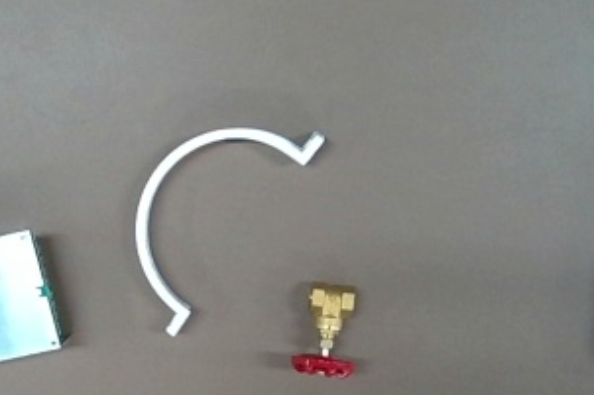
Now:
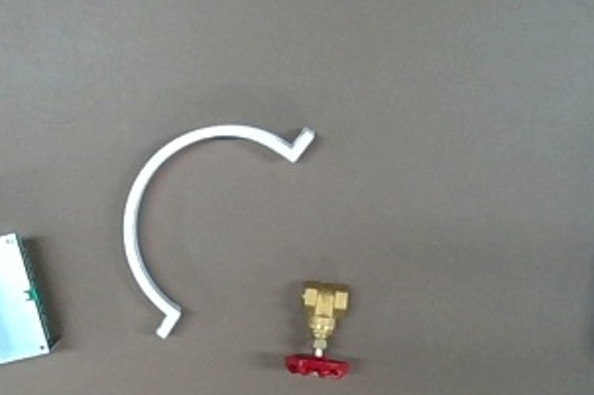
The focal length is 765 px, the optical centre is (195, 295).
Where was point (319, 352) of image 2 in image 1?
[326, 352]
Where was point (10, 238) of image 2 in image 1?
[25, 235]
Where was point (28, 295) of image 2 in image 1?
[41, 291]
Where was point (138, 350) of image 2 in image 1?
[147, 348]
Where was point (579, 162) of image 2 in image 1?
[582, 169]
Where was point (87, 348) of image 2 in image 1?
[97, 345]
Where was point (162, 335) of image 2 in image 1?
[171, 333]
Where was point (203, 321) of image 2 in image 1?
[212, 320]
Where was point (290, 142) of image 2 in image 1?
[300, 146]
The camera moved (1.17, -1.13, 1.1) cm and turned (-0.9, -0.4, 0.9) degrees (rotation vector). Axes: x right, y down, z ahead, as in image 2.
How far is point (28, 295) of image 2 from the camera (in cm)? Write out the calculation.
Match in image 1: (41, 291)
Lens distortion: small
Corrected for the turn = (41, 291) rotated by (0.9, 0.4, -0.9) degrees = (46, 281)
Parallax in x = 46 − 28 = 18 px
Pixels from centre = 46 − 195 = -149 px
Depth = (focal length × move right − pixels from centre × move ahead) ÷ parallax = (765 × 1.17 − (-149) × 1.1) ÷ 18 = (895.05 − (-163.9)) ÷ 18 = 1058.95 ÷ 18 = 58.8 cm
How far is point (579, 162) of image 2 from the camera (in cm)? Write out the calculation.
Match in image 1: (582, 169)
Lens distortion: small
Corrected for the turn = (582, 169) rotated by (0.9, 0.4, -0.9) degrees = (588, 150)
Parallax in y = 150 − 162 = -12 px
Pixels from centre = 150 − 295 = -145 px
Depth = (focal length × move down − pixels from centre × move ahead) ÷ parallax = (765 × (-1.13) − (-145) × 1.1) ÷ (-12) = (-864.45 − (-159.5)) ÷ (-12) = -704.95 ÷ (-12) = 58.7 cm
